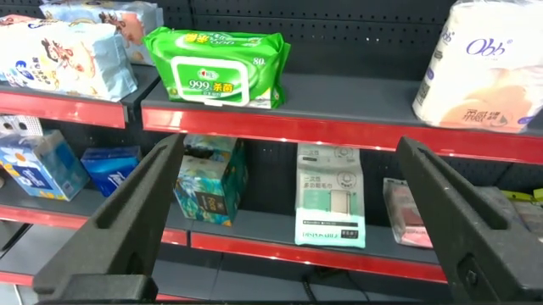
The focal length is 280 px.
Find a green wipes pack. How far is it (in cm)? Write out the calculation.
Location: (219, 68)
Opposite edges: (156, 64), (281, 71)
Size in the image = √((281 - 156)² + (71 - 64)²) = 125 px
Actual size ≈ 18.2 cm
Distance from the camera = focal length × actual size / size in the image = 280 × 18.2 / 125 = 40.8 cm
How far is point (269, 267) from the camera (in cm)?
97.0
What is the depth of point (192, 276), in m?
0.95
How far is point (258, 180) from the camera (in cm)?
82.3
